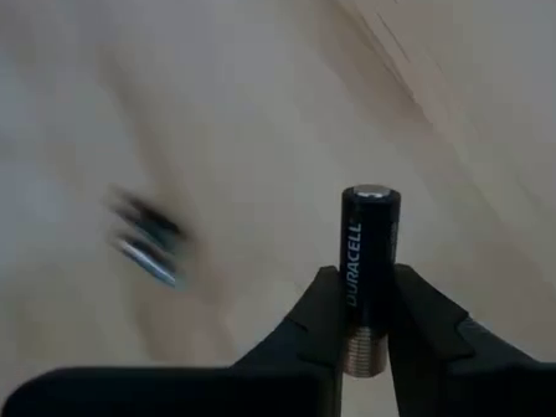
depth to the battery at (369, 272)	0.090 m
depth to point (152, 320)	0.222 m
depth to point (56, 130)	0.277 m
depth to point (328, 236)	0.180 m
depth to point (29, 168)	0.285 m
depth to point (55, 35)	0.289 m
